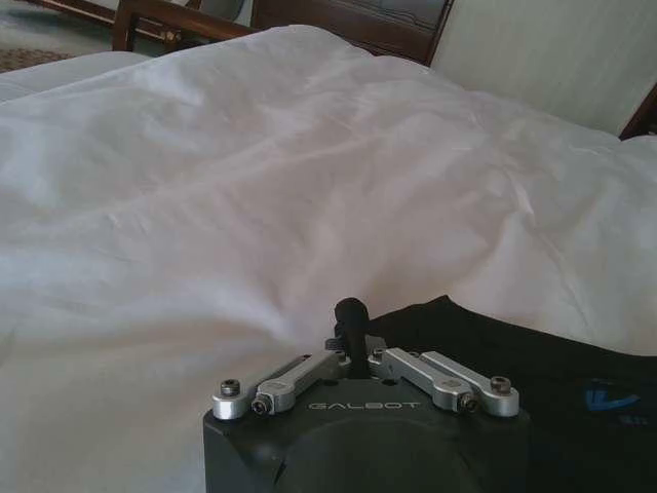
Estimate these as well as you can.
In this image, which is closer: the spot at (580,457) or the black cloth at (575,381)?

The spot at (580,457)

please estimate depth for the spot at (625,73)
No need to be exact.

2806 millimetres

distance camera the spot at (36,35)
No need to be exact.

2405 millimetres

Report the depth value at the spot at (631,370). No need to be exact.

250 millimetres

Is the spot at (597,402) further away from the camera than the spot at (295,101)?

Nope

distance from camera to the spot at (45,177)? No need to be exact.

246 millimetres

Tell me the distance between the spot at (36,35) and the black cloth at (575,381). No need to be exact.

3194 millimetres

